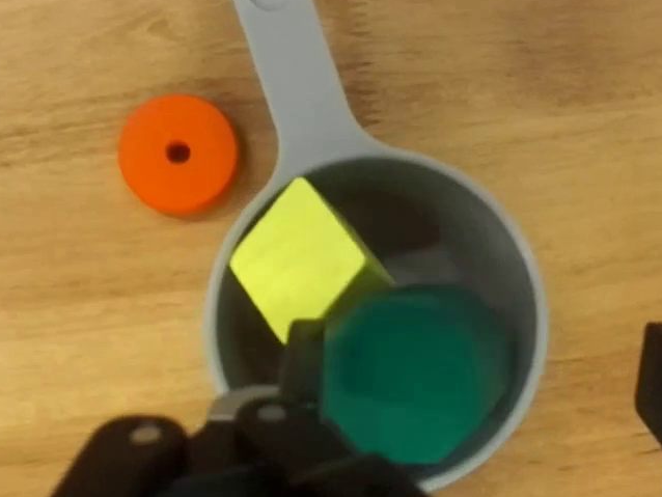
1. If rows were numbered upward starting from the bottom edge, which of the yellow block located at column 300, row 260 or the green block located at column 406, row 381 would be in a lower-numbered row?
the green block
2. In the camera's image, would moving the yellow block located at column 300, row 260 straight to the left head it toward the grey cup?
no
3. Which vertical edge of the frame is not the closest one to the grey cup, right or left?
left
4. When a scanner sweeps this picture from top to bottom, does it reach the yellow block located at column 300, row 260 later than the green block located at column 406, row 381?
no
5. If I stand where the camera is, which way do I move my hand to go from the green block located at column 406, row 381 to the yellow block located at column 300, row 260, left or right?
left
